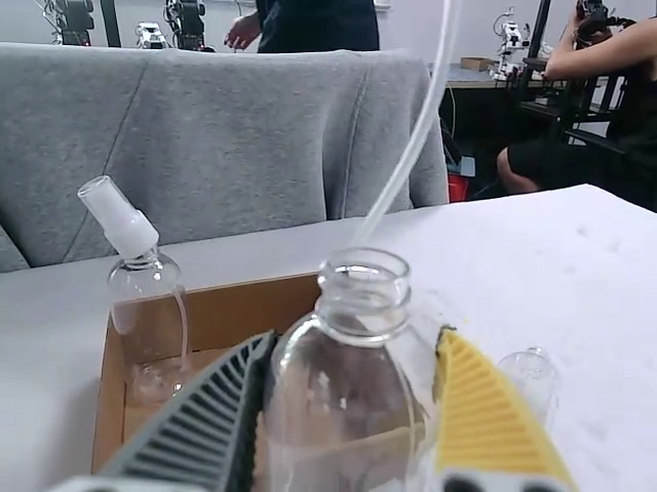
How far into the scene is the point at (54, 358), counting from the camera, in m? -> 0.337 metres
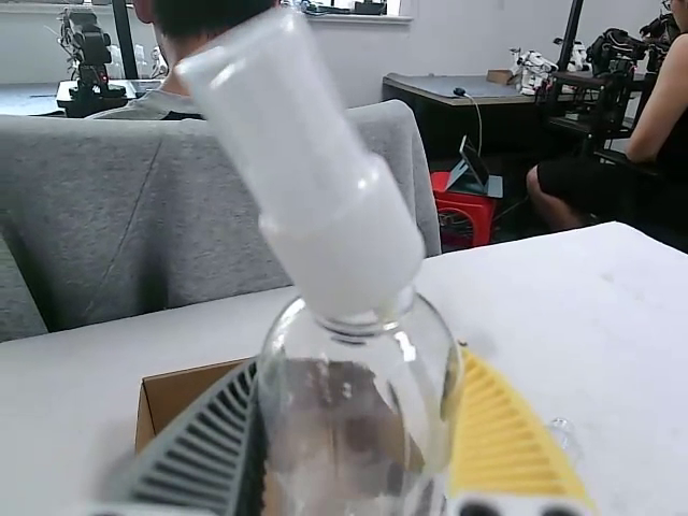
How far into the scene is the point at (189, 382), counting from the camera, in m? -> 0.344 metres
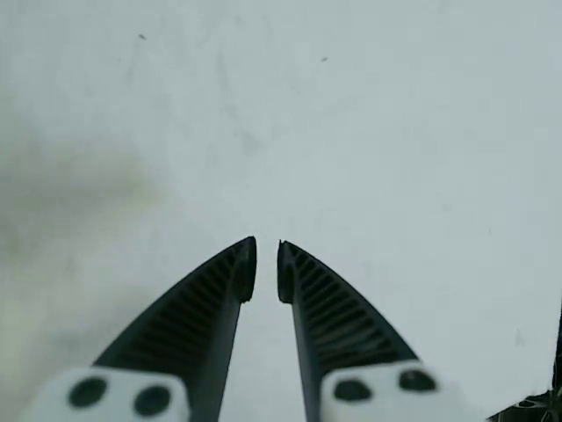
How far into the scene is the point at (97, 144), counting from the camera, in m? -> 0.158 metres
